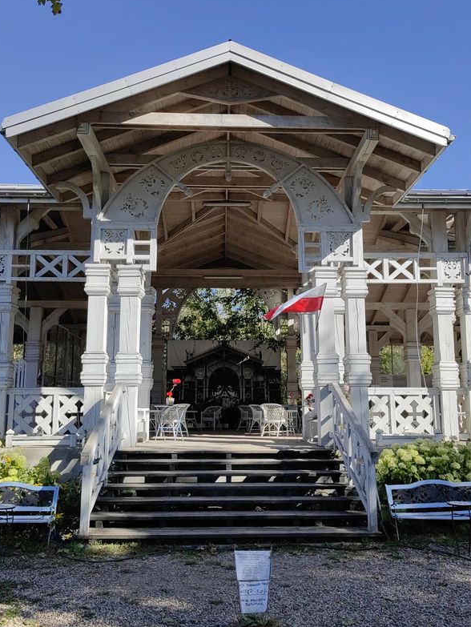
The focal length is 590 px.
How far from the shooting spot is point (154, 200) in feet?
29.8

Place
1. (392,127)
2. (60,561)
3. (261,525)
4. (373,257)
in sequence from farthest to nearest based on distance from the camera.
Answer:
(373,257) → (392,127) → (261,525) → (60,561)

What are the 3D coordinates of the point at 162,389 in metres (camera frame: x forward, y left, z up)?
(17.67, 2.18, -2.26)

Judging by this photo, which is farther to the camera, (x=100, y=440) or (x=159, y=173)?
(x=159, y=173)

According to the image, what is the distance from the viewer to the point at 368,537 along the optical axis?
6.58 meters

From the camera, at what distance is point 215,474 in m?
7.58

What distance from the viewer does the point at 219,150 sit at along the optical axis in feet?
30.5

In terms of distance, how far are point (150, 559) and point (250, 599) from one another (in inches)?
102

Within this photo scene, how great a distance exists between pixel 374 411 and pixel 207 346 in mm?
10929

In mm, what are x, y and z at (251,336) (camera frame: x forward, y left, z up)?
(25934, -719, -1015)

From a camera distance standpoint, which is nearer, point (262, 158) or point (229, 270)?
point (262, 158)

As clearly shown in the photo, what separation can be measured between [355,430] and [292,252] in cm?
785

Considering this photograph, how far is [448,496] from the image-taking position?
7.18 meters

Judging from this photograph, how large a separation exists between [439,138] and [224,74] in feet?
9.92

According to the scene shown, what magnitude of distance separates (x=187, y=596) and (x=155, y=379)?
1302 centimetres

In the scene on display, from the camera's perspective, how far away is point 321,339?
8.91m

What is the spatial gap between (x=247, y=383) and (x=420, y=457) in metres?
11.9

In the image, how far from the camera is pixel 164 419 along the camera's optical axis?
10983 mm

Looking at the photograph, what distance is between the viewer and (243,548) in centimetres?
626

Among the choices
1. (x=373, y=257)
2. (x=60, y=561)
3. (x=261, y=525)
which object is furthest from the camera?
(x=373, y=257)

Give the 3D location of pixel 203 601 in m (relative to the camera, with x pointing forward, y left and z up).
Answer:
(4.56, 0.24, -2.23)

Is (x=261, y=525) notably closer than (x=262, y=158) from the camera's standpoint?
Yes

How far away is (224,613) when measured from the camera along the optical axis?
169 inches
